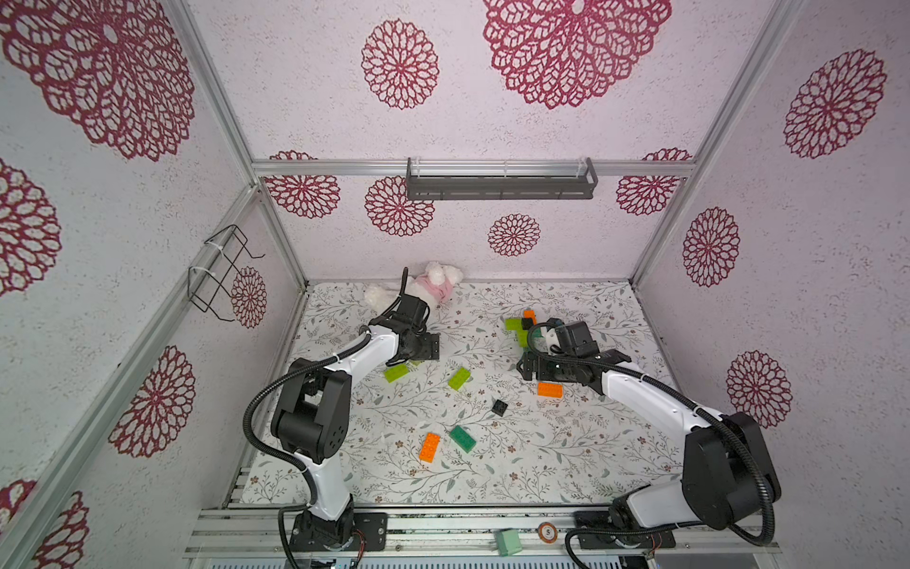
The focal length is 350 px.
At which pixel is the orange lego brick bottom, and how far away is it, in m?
(427, 451), 0.856 m
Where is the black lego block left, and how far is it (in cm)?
(499, 408), 92.2 cm
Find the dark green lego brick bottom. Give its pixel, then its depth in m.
(461, 437), 0.877 m
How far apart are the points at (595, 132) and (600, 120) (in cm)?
3.0
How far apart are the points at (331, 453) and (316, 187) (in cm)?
77.5
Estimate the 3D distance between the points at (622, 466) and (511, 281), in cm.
66.2
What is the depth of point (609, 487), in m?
0.819
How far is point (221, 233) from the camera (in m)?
0.822
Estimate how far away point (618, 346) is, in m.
1.067
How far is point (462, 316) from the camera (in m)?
1.152
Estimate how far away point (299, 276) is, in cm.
123.2
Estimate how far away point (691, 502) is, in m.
0.477
